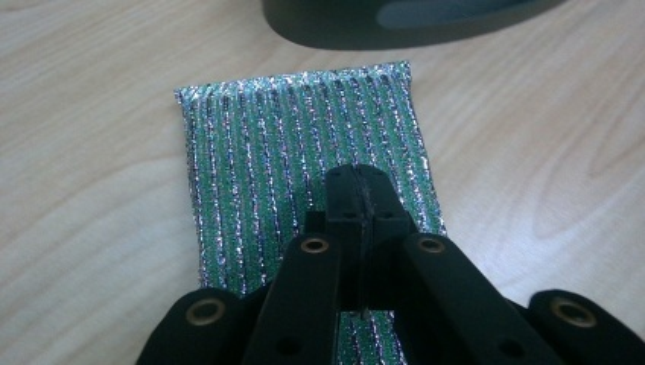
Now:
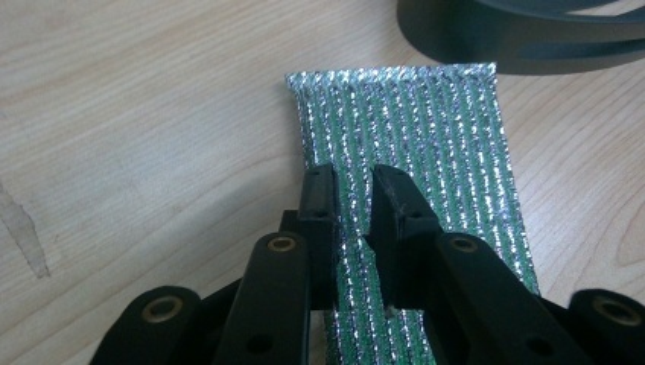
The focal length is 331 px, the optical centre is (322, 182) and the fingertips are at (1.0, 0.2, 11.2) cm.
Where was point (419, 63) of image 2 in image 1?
[293, 53]
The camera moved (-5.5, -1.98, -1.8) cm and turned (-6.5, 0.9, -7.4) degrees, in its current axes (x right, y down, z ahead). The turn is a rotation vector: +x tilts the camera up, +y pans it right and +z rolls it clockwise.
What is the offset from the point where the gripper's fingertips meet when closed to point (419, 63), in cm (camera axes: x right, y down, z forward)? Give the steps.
Same point in image 1: (293, 53)
Lens distortion: small
Without the rotation = (293, 53) rotated by (6.5, -0.9, 7.4) degrees = (306, 4)
Parallax in x = 306 - 419 = -113 px
Pixels from centre = 306 - 322 = -16 px
Depth = (focal length * move right - pixels from centre * move ahead) / parallax = (331 * (-5.5) - (-16) * (-1.8)) / (-113) = (-1820.5 - 28.8) / (-113) = -1849.3 / (-113) = 16.4 cm
Right of the camera = (x - centre x) * depth / focal length = (419 - 322) * 16.4 / 331 = 4.8 cm
Down from the camera = (y - centre y) * depth / focal length = (63 - 182) * 16.4 / 331 = -5.9 cm
Offset = (right, down, depth) - fingertips = (4.8, -5.9, 16.4) - (1.0, 0.2, 11.2) = (3.8, -6.1, 5.2) cm
Would the fingertips close on that exact spot? no
